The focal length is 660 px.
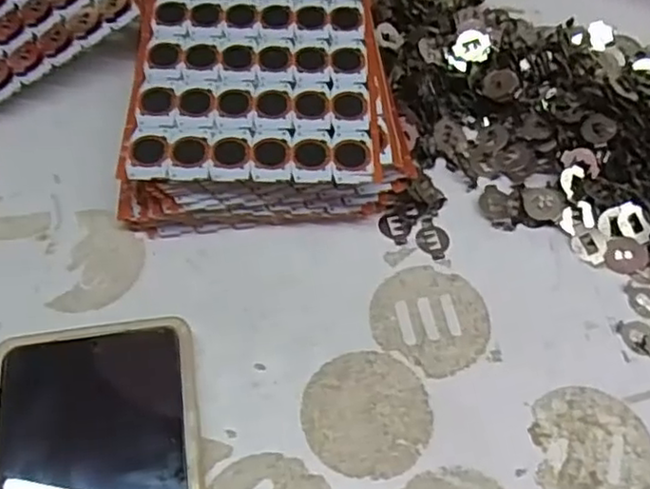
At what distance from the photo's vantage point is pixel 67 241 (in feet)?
1.053

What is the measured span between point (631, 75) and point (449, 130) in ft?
0.350

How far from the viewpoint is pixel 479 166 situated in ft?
1.154

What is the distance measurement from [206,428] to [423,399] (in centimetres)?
9.3

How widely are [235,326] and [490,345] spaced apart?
11.6 centimetres

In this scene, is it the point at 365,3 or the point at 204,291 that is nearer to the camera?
the point at 204,291

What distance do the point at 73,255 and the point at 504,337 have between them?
0.675 feet

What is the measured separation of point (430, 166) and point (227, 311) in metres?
0.131

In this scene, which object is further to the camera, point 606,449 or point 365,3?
point 365,3

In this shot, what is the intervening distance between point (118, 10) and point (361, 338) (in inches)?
8.58

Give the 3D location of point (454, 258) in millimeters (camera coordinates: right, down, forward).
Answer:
(63, 7, 324)

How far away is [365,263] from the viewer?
1.052ft

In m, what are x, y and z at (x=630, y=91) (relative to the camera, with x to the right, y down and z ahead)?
(0.165, -0.082, 0.358)

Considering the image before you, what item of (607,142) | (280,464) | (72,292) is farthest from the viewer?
(607,142)

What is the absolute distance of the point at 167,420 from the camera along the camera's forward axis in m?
0.267

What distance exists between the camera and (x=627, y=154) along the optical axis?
33.7cm

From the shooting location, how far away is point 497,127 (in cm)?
36.0

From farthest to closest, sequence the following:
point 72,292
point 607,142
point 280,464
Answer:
point 607,142, point 72,292, point 280,464

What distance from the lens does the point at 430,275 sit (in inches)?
12.55

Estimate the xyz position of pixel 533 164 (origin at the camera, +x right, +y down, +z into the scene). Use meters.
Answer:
(0.110, -0.042, 0.350)

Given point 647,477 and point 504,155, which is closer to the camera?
point 647,477

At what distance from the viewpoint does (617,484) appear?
273 millimetres

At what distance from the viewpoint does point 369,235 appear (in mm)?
329
